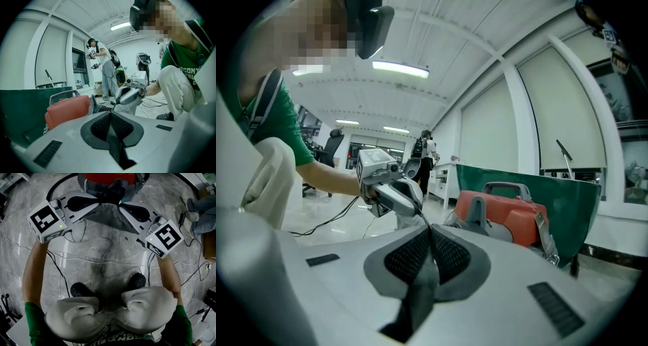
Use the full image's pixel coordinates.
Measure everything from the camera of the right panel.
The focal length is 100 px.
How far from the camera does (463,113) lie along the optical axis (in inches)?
98.29

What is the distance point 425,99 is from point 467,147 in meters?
1.839

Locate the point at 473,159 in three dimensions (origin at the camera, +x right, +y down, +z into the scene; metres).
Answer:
(0.876, -0.334, 1.998)

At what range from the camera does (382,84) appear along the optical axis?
2.058m

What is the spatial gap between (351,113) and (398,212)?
5.555 metres

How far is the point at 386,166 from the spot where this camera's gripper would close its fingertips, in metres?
0.169

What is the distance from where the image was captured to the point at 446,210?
155.2 centimetres

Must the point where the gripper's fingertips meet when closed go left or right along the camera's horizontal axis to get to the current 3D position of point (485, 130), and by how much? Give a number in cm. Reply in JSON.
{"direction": "right", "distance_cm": 106.5}

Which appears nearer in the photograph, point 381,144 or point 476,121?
point 476,121

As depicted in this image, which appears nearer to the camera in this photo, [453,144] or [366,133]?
[453,144]

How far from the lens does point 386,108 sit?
335.1 centimetres

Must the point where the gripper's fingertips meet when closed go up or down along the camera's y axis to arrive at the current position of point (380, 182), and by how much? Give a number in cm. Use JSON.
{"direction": "up", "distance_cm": 3.9}

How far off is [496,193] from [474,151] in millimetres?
1642

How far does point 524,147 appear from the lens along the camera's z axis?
2.990ft

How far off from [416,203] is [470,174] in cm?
68.0

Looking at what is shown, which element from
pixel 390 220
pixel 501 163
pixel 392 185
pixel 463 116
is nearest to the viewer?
pixel 392 185

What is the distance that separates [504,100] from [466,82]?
3.382 ft

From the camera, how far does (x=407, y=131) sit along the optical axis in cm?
448.0

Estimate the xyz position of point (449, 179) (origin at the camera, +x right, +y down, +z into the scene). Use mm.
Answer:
(305, 66, 1628)

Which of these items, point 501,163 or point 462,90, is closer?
point 501,163

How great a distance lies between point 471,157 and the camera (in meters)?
2.070

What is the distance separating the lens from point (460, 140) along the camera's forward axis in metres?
2.530

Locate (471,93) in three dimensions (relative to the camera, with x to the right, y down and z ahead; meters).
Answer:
(0.939, -1.927, 1.939)

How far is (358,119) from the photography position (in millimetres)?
3663

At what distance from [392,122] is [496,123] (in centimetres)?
407.4

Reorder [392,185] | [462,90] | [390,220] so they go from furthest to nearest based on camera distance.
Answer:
[462,90]
[390,220]
[392,185]

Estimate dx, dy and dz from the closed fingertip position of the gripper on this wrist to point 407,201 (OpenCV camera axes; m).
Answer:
(-0.031, -0.010, 0.054)
